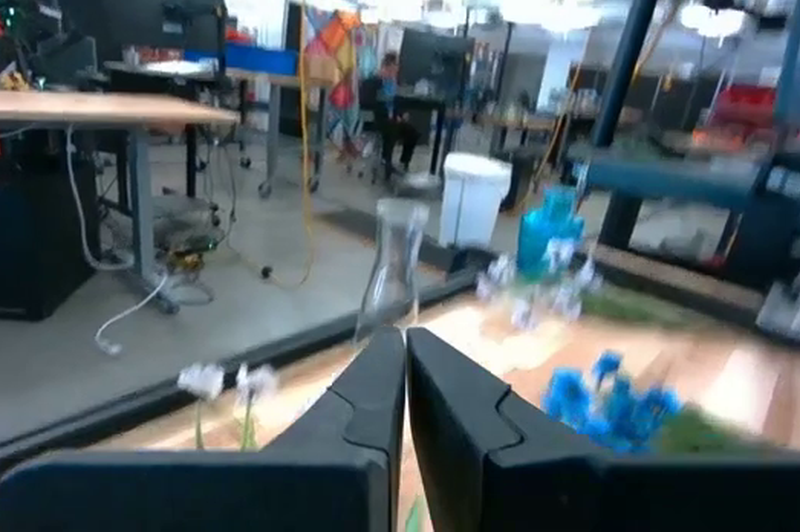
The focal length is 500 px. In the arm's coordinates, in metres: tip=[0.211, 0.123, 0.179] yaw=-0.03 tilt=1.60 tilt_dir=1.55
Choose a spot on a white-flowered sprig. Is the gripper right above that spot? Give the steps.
White-flowered sprig: at (201, 378)
Where the gripper would land: below the picture
Offset right in the picture ≈ -0.104 m
Offset up in the picture ≈ 0.203 m
Picture right, in the arm's axes = (cos(yaw), sin(yaw)) = (cos(-0.03), sin(-0.03)) = (1.000, -0.030)
Picture up, in the arm's axes = (-sin(yaw), cos(yaw)) = (0.030, 1.000)
Move = offset right · picture right + offset up · picture up = -0.104 · (1.000, -0.030) + 0.203 · (0.030, 1.000) = (-0.098, 0.206) m
New position = tip + move = (0.211, 0.123) + (-0.098, 0.206) = (0.113, 0.329) m
Length of the move = √((-0.098)² + 0.206²) = 0.228 m
Lined up (within 0.02 m)? 0.228 ≥ 0.02, so no
